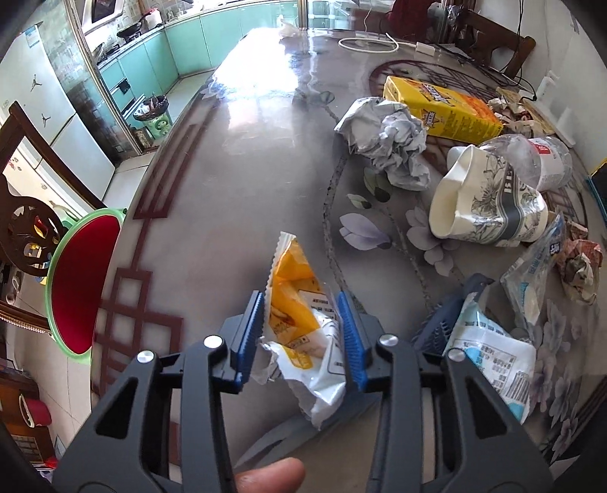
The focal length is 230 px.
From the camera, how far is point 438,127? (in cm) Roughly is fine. Somewhere near 18 centimetres.
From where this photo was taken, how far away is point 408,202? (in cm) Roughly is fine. Roughly 16 centimetres.
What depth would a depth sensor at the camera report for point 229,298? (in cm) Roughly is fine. Depth: 13 centimetres.
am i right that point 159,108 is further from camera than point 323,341 yes
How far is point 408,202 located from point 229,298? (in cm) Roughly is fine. It comes to 14 centimetres.
